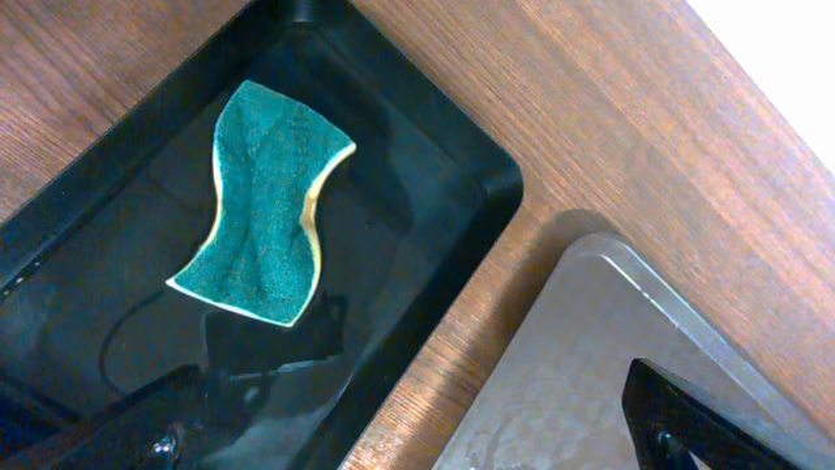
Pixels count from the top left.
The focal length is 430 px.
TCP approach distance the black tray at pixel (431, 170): 8.2 in.
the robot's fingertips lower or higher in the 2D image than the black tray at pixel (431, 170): Lower.
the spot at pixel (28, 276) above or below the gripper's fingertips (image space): Above.
